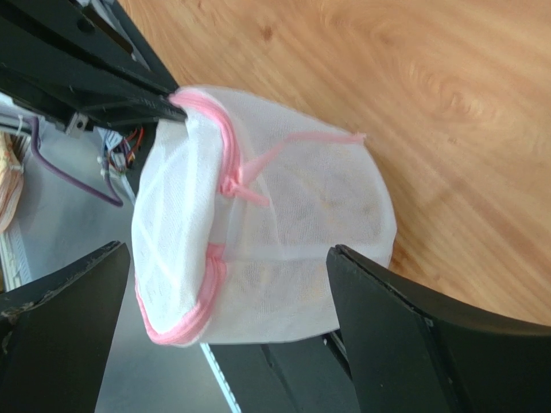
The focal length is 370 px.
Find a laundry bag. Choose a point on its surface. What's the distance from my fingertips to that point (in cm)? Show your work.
Where the fingertips would meet: pixel (226, 248), depth ~ 14.9 cm
Laundry bag: pixel (262, 191), depth ~ 18.8 cm
Ahead = object depth - fingertip depth = 18.8 - 14.9 = 3.9 cm
Right of the fingertips ~ 1.8 cm
Down from the fingertips ~ -2.4 cm
Straight-line distance = sqrt(ahead**2 + right**2 + down**2) = sqrt(3.9**2 + 1.8**2 + (-2.4)**2) = 4.9 cm
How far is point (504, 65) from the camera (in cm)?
23.8
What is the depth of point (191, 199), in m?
0.18
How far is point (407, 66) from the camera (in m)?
0.28
